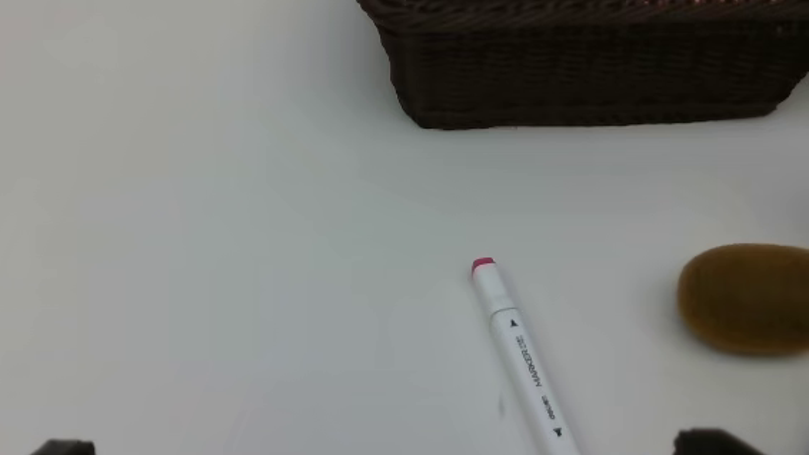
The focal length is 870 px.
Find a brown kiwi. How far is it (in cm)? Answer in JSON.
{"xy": [743, 292], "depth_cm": 43.1}
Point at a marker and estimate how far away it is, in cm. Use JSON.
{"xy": [543, 414], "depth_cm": 39.9}
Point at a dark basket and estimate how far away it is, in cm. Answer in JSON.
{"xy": [512, 20], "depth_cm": 46.3}
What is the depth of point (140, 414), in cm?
41.6
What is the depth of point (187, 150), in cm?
54.2
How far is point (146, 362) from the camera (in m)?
0.436
